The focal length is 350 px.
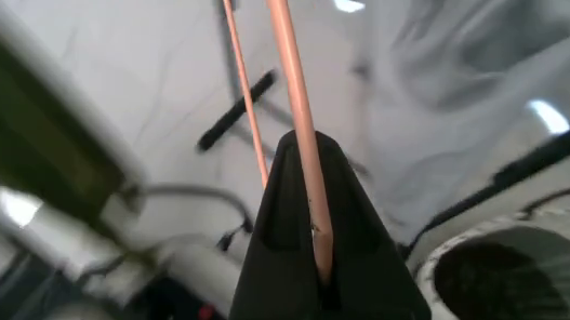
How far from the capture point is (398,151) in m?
0.569

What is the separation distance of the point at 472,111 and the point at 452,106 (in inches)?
1.24

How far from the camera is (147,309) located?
784 millimetres

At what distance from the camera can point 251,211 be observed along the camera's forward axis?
1.137m

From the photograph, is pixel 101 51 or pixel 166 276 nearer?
pixel 166 276

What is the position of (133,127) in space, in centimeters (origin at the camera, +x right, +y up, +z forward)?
(-54.5, 12.0, 124.2)

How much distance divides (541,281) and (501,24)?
36.14 inches

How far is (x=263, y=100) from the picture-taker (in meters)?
1.321

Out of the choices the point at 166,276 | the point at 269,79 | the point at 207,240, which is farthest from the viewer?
the point at 269,79

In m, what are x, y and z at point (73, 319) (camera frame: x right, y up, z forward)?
(-0.230, -0.173, 0.373)

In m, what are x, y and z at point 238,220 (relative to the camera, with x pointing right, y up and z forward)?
(-0.150, -0.192, 1.131)

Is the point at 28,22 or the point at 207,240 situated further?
the point at 28,22

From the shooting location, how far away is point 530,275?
96.7 centimetres

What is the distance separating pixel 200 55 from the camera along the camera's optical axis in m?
1.389

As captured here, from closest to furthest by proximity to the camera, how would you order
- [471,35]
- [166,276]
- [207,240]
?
1. [471,35]
2. [166,276]
3. [207,240]

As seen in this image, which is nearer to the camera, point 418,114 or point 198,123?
point 418,114

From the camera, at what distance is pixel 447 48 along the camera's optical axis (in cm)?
38.8

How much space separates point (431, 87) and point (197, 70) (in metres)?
1.073

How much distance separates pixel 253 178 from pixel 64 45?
0.967 metres

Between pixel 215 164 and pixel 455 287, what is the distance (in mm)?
837

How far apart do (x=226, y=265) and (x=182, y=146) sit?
1.786 ft

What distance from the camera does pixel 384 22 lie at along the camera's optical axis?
2.019 ft

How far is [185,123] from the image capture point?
126.2 cm
